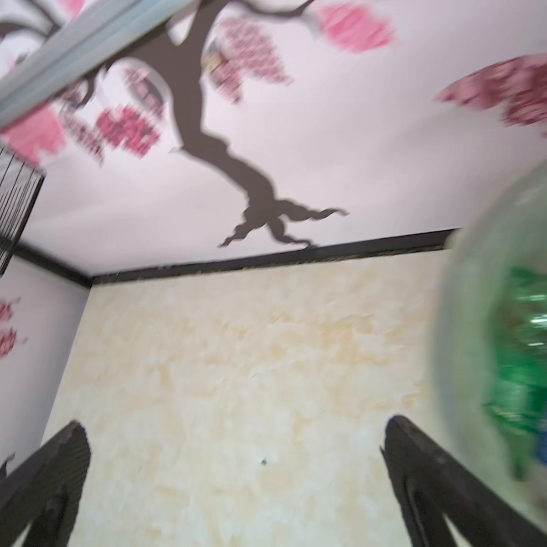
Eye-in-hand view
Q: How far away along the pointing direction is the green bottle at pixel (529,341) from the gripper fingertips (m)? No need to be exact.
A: 0.10
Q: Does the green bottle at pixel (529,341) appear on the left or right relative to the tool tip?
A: right
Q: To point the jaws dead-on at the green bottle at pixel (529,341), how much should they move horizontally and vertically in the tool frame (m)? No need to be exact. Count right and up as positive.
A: 0.20, -0.05
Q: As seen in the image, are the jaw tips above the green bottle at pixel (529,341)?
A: no
